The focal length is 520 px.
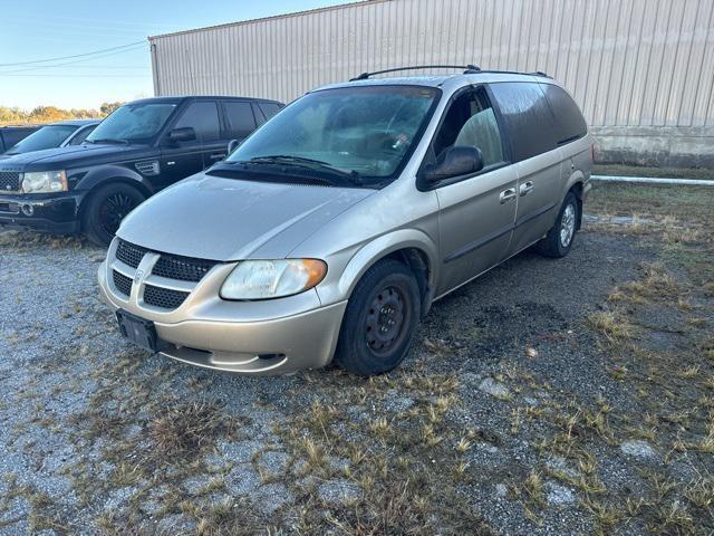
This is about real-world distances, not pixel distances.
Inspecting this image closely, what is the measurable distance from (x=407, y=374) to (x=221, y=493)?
1.30m

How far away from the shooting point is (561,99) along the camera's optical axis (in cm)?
510

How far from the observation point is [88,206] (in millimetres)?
5836

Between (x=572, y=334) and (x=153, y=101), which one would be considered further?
(x=153, y=101)

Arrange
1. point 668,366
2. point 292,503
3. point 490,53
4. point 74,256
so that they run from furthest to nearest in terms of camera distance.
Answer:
point 490,53
point 74,256
point 668,366
point 292,503

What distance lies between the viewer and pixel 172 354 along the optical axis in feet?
8.85

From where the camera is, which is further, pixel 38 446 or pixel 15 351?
pixel 15 351

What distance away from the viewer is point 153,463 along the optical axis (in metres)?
2.38

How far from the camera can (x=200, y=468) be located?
236 centimetres

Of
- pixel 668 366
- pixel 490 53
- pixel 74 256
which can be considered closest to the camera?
pixel 668 366

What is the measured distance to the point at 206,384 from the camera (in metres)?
3.06

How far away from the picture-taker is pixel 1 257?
5.85 meters

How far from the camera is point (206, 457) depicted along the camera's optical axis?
95.7 inches

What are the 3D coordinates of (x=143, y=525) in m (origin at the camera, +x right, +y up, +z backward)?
(-0.85, -1.02, -2.05)

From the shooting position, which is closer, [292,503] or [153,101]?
[292,503]

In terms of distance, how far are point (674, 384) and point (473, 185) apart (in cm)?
168

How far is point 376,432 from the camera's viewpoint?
2.57 meters

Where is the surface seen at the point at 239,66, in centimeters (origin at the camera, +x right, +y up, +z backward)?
(-406, 694, -1780)

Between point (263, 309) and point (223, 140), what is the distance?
5.13 metres

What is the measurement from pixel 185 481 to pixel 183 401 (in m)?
0.68

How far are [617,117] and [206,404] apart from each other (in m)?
12.5

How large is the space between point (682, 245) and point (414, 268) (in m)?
4.07

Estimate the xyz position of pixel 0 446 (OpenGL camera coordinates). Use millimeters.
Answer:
(-1747, -872, -2529)
